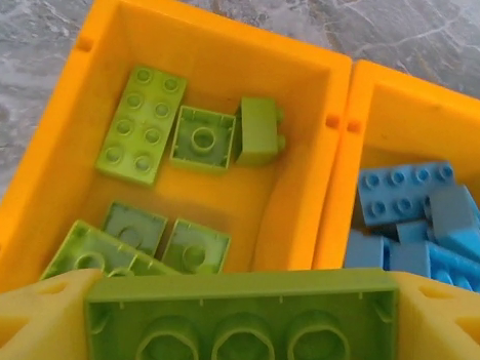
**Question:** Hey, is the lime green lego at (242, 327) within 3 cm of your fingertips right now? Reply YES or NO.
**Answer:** YES

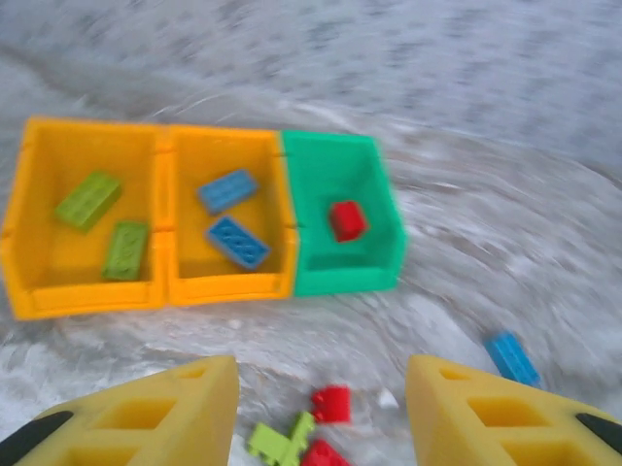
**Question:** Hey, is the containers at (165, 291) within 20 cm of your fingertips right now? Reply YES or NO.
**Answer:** NO

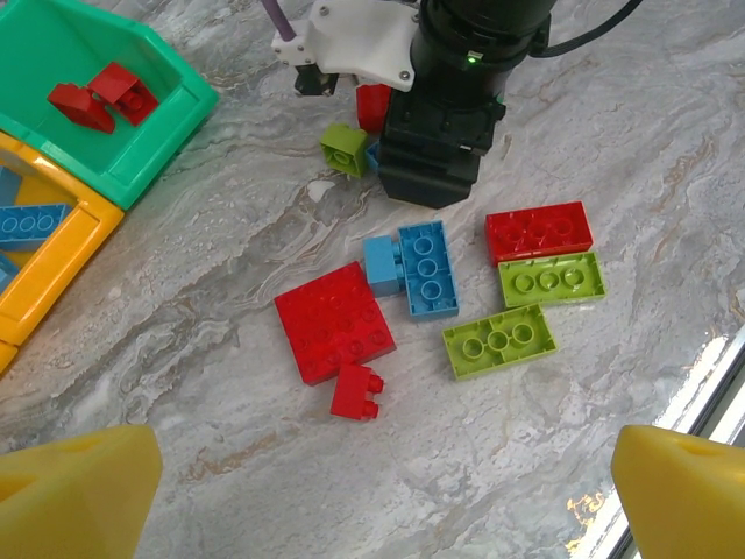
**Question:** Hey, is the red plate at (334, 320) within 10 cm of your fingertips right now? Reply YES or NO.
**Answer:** NO

